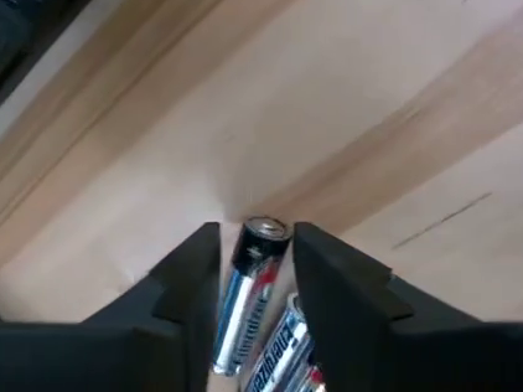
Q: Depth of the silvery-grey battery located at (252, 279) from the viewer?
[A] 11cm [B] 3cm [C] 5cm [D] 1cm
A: A
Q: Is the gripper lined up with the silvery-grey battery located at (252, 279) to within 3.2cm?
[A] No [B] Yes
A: B
